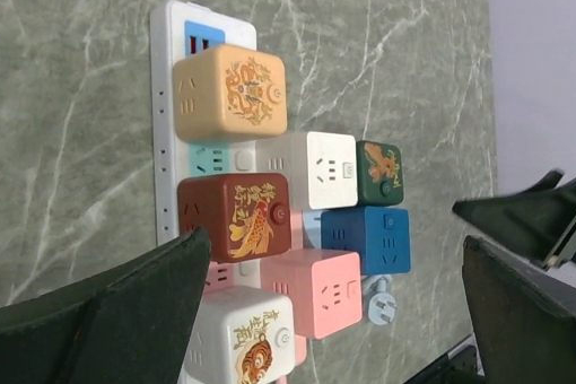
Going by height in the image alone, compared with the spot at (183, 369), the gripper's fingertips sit higher.
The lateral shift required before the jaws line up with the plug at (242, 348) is 6.3 cm to the left.
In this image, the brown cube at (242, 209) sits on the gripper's left.
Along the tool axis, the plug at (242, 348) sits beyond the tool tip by 1.8 cm.
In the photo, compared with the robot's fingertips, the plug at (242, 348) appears lower.
